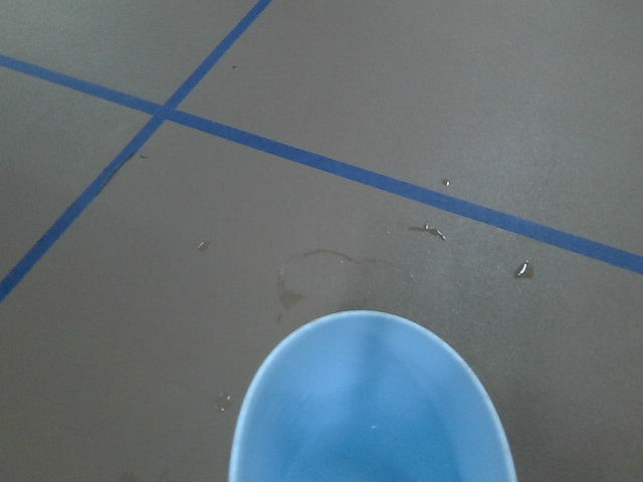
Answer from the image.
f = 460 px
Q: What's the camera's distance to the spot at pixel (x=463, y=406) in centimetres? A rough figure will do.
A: 14
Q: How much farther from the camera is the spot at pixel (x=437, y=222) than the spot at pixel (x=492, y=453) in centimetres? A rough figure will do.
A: 12
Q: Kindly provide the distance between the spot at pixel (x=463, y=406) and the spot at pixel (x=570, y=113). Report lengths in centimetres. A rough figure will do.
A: 22
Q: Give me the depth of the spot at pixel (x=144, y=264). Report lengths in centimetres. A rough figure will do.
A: 25
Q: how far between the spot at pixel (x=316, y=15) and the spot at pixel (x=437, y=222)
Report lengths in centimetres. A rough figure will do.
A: 20
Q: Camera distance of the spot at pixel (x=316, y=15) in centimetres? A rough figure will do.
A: 35
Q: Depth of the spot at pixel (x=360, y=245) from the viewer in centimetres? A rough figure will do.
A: 24
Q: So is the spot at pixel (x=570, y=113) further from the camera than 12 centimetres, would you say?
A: yes
